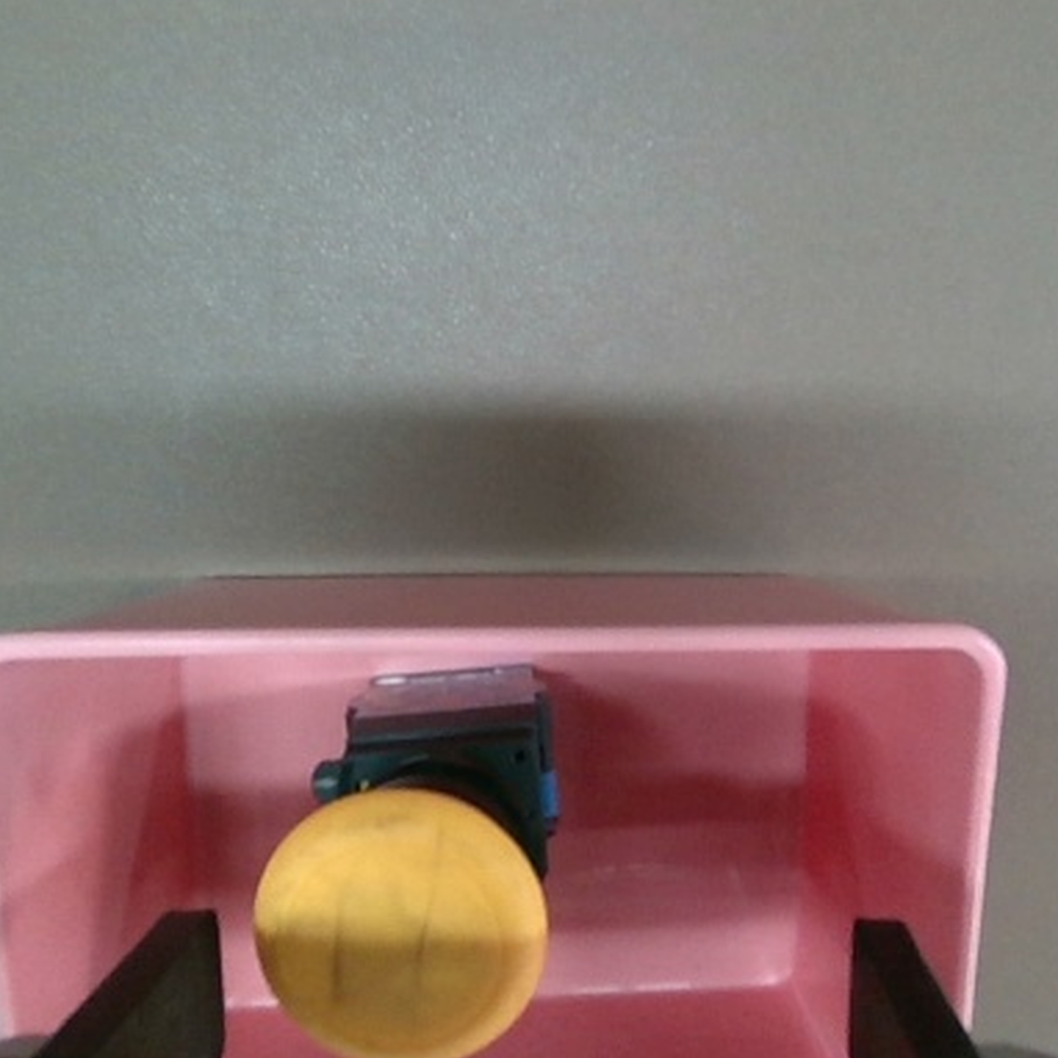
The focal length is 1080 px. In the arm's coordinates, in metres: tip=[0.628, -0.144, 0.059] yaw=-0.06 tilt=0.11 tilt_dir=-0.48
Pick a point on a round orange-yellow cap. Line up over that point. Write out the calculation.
Round orange-yellow cap: pixel (400, 920)
Where the gripper would land: (533, 793)
Error right in the picture ≈ -0.019 m
Error up in the picture ≈ 0.018 m (measured in the arm's xy plane; from this camera angle, the point appears below the landing spot)
Picture right, in the arm's axes = (cos(yaw), sin(yaw)) = (cos(-0.06), sin(-0.06)) = (0.998, -0.060)
Picture up, in the arm's axes = (-sin(yaw), cos(yaw)) = (0.060, 0.998)
Move = error right × picture right + error up × picture up = -0.019 × (0.998, -0.060) + 0.018 × (0.060, 0.998) = (-0.018, 0.019) m
Target = tip + move = (0.628, -0.144) + (-0.018, 0.019) = (0.610, -0.125) m
Distance to move = √((-0.018)² + 0.019²) = 0.026 m
Already lined up (within 0.02 m)? 0.026 ≥ 0.02, so no
